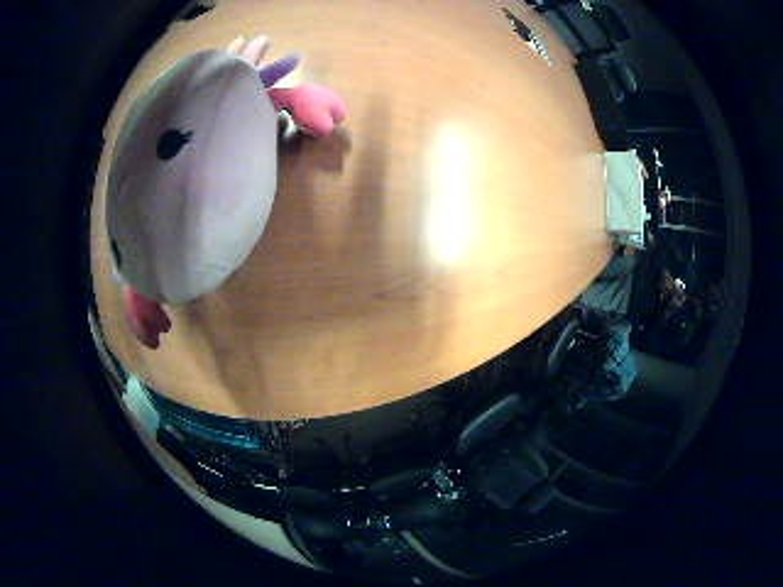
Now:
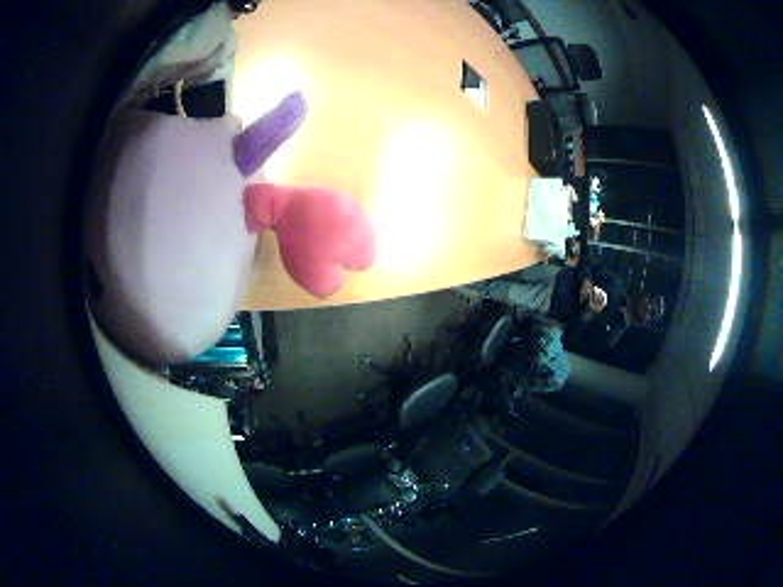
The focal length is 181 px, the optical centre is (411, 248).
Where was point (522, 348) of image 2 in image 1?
[587, 352]
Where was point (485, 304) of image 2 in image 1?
hidden
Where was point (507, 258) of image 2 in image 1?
[594, 258]
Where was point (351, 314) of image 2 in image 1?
hidden
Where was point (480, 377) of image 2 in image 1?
[542, 388]
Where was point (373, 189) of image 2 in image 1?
[433, 172]
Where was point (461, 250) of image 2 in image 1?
[562, 264]
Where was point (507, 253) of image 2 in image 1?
[595, 252]
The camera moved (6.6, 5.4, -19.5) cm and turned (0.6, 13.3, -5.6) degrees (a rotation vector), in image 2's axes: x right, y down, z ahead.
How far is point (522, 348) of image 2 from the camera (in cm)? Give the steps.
Match in image 1: (587, 352)
Lens distortion: too large to triangulate
Depth by eye ≈ 156.0 cm
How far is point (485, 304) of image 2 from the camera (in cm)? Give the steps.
Match in image 1: hidden, so can't triangulate
Depth by eye ≈ 222.5 cm
